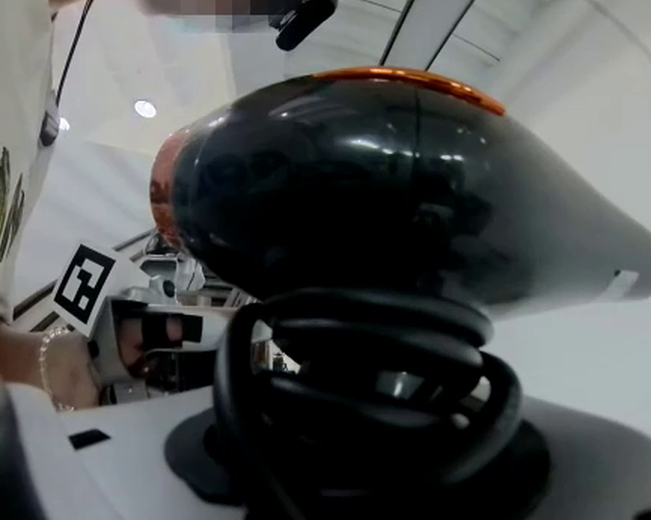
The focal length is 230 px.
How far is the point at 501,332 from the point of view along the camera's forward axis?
809 millimetres

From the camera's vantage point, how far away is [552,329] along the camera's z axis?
0.55 metres

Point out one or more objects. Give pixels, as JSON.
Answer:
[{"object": "hair dryer", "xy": [386, 214]}]

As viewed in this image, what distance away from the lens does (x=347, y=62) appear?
101.5 centimetres

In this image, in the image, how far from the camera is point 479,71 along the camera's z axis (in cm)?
86.3

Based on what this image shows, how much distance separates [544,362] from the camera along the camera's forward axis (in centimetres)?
55.3
